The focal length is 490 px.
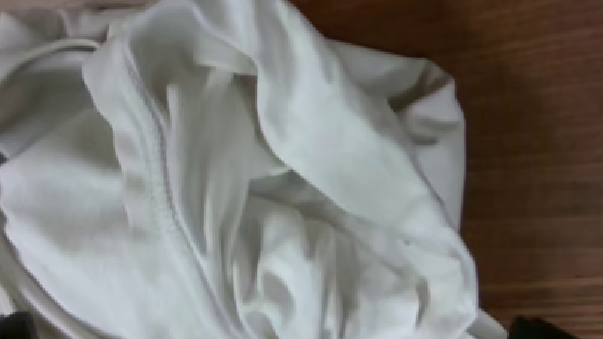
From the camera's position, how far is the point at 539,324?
8.9 cm

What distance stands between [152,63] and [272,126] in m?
0.04

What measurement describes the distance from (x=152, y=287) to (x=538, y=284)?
0.490ft

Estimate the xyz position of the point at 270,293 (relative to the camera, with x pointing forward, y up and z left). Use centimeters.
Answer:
(15.4, -3.9, 1.0)

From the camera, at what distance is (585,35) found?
0.547ft

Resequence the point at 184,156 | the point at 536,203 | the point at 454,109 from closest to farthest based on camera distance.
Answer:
the point at 184,156 → the point at 454,109 → the point at 536,203

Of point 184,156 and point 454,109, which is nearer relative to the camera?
point 184,156

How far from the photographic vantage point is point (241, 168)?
15.3 centimetres

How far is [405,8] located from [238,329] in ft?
0.41

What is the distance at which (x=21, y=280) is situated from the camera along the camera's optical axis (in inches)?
6.58

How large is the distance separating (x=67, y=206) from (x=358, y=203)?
9.6cm

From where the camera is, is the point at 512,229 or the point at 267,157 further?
the point at 512,229

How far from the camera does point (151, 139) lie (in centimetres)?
14.2

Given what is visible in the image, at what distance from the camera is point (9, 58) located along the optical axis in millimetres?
166

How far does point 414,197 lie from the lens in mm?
141

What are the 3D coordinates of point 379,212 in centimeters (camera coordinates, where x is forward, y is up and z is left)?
(14.6, -1.3, -2.3)

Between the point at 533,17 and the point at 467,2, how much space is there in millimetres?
23

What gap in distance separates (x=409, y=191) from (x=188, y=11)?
8.2 cm

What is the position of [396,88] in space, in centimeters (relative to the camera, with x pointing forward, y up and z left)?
(17.5, 2.9, -3.4)

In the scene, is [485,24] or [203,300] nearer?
[203,300]

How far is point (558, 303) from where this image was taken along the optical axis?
0.20 meters

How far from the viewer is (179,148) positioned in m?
0.14

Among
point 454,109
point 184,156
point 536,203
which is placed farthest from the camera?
point 536,203
